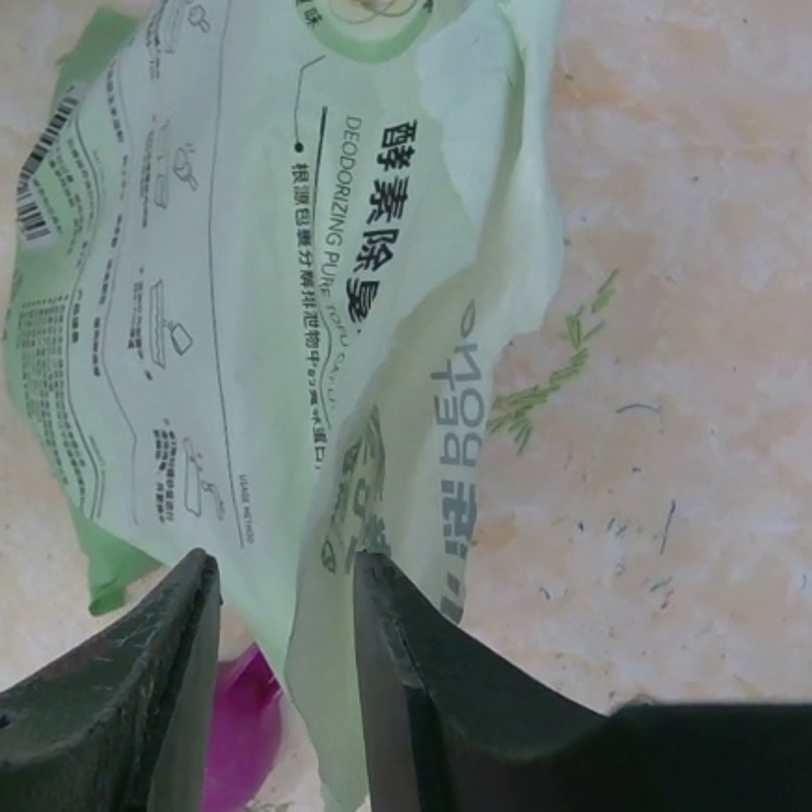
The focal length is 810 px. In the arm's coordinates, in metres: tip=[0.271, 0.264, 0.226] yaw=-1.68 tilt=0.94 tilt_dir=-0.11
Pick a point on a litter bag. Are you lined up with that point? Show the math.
Litter bag: at (291, 252)
Where the gripper would land if lowered straight down: (292, 546)
Error right in the picture ≈ 0.000 m
Error up in the picture ≈ 0.076 m
Picture right, in the arm's axes = (cos(yaw), sin(yaw)) = (cos(-1.68), sin(-1.68)) = (-0.109, -0.994)
Picture up, in the arm's axes = (-sin(yaw), cos(yaw)) = (0.994, -0.109)
Move = error right × picture right + error up × picture up = 0.000 × (-0.109, -0.994) + 0.076 × (0.994, -0.109) = (0.076, -0.008) m
Target = tip + move = (0.271, 0.264) + (0.076, -0.008) = (0.347, 0.256) m
Distance to move = √(0.076² + (-0.008)²) = 0.076 m
Lined up (within 0.02 m)? 0.076 ≥ 0.02, so no
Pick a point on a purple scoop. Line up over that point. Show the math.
Purple scoop: at (248, 725)
Where the gripper would land if lowered straight down: (292, 546)
Error right in the picture ≈ -0.018 m
Error up in the picture ≈ -0.077 m
Picture right, in the arm's axes = (cos(yaw), sin(yaw)) = (cos(-1.68), sin(-1.68)) = (-0.109, -0.994)
Picture up, in the arm's axes = (-sin(yaw), cos(yaw)) = (0.994, -0.109)
Move = error right × picture right + error up × picture up = -0.018 × (-0.109, -0.994) + (-0.077) × (0.994, -0.109) = (-0.075, 0.026) m
Target = tip + move = (0.271, 0.264) + (-0.075, 0.026) = (0.196, 0.290) m
Distance to move = √((-0.075)² + 0.026²) = 0.079 m
Lined up already (within 0.02 m)? 0.079 ≥ 0.02, so no
